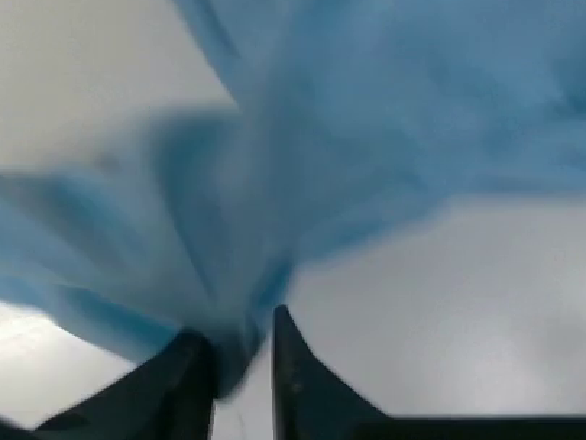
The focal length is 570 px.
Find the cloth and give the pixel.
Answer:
(382, 86)

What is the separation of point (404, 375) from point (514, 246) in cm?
11.6

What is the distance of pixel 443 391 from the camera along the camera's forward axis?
38.2cm

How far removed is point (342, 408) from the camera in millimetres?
82

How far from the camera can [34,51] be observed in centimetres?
34.6

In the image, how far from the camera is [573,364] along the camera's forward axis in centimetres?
40.0

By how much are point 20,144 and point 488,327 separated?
1.069 ft

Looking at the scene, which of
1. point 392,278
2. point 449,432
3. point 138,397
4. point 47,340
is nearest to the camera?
point 449,432

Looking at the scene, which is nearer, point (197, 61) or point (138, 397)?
point (138, 397)

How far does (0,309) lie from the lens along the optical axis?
1.099ft

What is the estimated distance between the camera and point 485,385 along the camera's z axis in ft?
1.271

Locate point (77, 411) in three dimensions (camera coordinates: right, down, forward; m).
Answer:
(-0.030, 0.027, 0.077)

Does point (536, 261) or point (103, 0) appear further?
point (536, 261)

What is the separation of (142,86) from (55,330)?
0.161m

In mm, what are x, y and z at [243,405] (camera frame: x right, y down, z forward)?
(-32, 120, 359)

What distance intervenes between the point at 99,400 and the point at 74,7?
330 mm

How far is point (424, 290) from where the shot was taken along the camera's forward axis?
38.3 cm

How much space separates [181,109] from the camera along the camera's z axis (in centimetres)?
35.8
